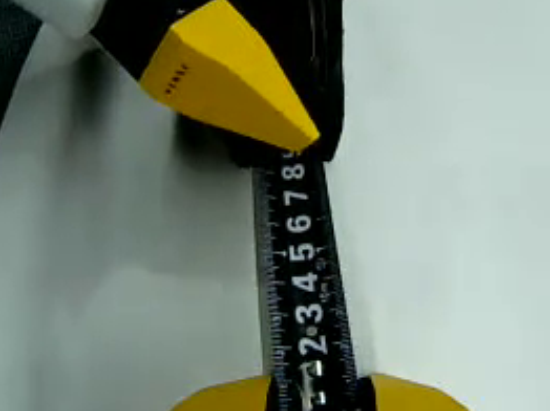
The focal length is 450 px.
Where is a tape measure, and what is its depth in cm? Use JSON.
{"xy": [305, 311], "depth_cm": 11.7}
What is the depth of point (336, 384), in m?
0.106
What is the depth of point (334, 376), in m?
0.107
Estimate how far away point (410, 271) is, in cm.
14.2
